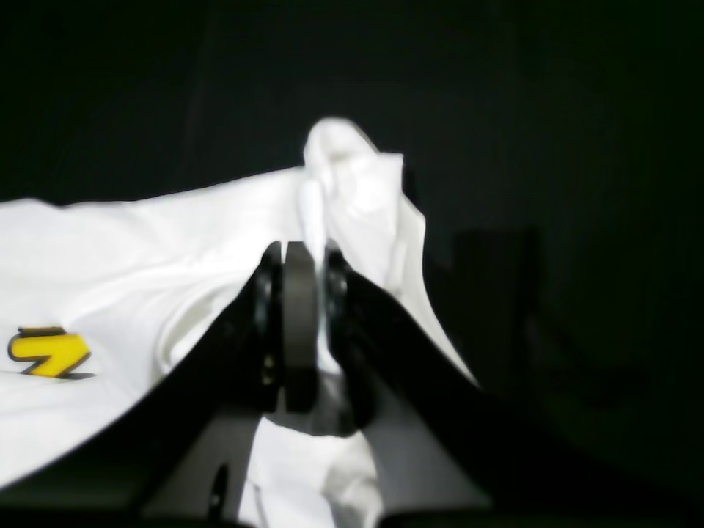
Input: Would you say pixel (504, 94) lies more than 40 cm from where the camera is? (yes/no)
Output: no
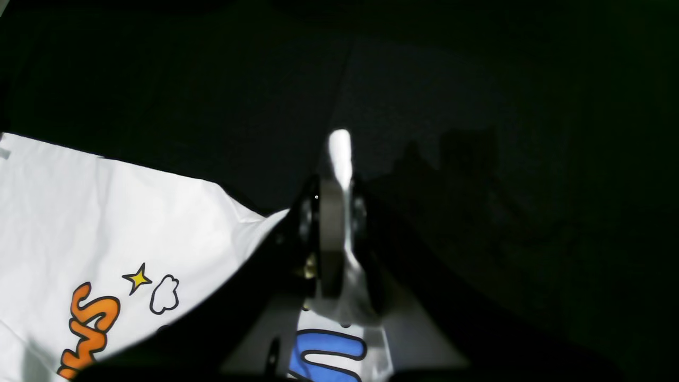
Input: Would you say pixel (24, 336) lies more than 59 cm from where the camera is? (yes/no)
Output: no
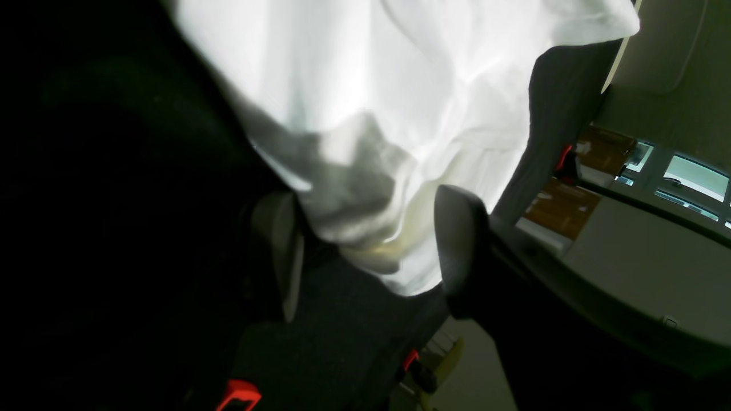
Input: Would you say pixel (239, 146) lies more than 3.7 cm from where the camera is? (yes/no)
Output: yes
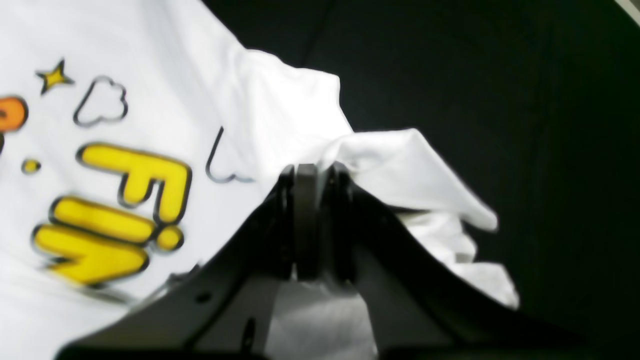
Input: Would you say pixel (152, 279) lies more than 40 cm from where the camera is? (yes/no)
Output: no
